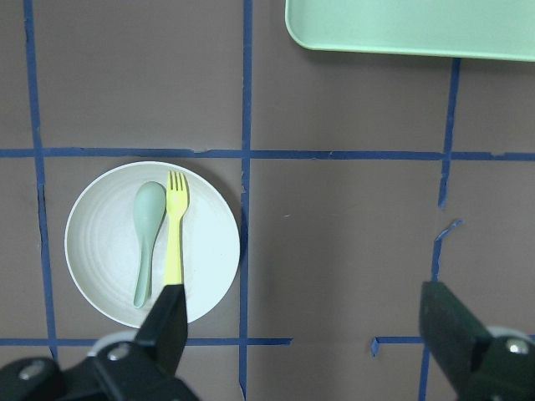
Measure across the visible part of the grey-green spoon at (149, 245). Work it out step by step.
Actual size ~ 14.0 cm
Edge pixels: (149, 182), (149, 296)
Size in pixels = 296 - 182 = 114 px
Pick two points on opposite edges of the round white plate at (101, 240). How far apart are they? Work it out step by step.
Actual size ~ 19.6 cm
Edge pixels: (65, 252), (238, 233)
Size in pixels = sqrt((238 - 65)**2 + (252 - 233)**2) = 174 px
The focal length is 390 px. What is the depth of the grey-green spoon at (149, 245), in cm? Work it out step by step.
Depth = focal length * actual size / size in pixels = 390 * 14.0 / 114 = 47.9 cm
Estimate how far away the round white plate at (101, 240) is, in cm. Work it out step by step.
Depth = focal length * actual size / size in pixels = 390 * 19.6 / 174 = 43.9 cm
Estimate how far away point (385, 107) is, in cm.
44.8
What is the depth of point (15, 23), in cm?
41.6
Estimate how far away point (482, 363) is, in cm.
9.6
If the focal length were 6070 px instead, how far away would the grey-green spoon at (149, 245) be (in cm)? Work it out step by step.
Depth = focal length * actual size / size in pixels = 6070 * 14.0 / 114 = 745.4 cm
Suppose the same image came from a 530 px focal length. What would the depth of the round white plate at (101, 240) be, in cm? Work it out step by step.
Depth = focal length * actual size / size in pixels = 530 * 19.6 / 174 = 59.7 cm
